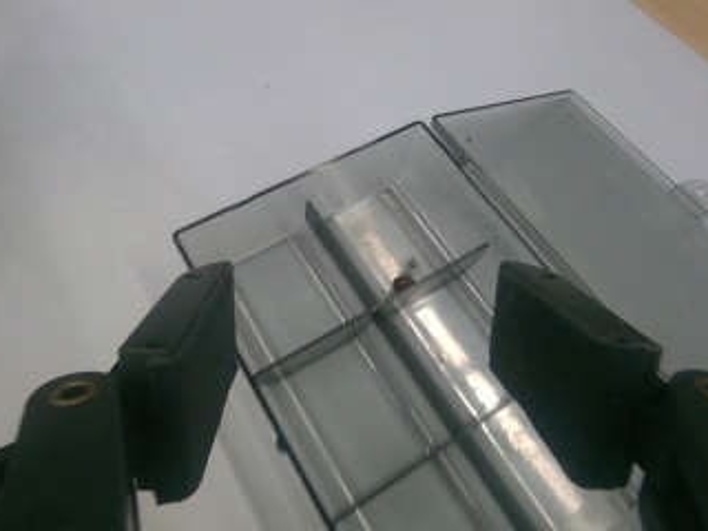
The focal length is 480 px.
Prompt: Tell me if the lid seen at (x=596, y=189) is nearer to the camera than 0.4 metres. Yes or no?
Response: Yes

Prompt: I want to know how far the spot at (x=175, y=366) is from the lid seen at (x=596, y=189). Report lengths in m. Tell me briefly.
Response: roughly 0.265 metres

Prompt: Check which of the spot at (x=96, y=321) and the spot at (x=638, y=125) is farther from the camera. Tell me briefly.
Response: the spot at (x=638, y=125)

